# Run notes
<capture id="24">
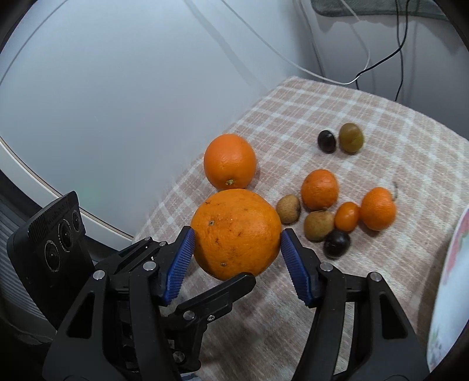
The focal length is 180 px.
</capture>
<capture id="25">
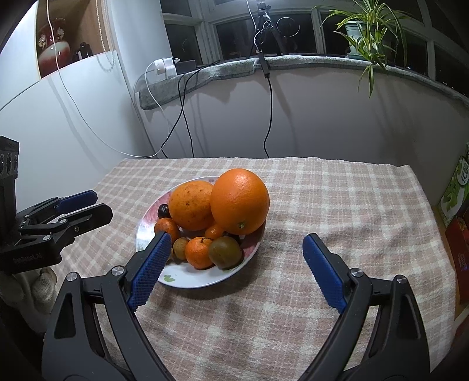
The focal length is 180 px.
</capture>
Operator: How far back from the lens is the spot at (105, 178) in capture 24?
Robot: ~0.237 m.
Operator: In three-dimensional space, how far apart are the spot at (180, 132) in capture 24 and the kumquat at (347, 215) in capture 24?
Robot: ~0.264 m.
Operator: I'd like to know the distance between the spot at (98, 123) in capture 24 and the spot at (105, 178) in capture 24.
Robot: ~0.091 m.
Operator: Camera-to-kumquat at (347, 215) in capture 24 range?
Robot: ~0.129 m.
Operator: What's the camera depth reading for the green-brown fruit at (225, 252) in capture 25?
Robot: ~0.166 m.
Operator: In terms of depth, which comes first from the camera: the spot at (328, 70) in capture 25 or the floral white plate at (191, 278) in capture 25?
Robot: The floral white plate at (191, 278) in capture 25.
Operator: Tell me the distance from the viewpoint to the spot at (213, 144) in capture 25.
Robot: ~0.579 m.
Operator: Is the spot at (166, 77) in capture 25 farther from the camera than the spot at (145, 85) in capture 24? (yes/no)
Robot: Yes.
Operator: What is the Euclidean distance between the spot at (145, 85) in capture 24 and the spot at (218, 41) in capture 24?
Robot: ~0.143 m.
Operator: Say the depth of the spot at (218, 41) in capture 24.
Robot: ~0.234 m.
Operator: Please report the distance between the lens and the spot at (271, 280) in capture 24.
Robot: ~0.145 m.
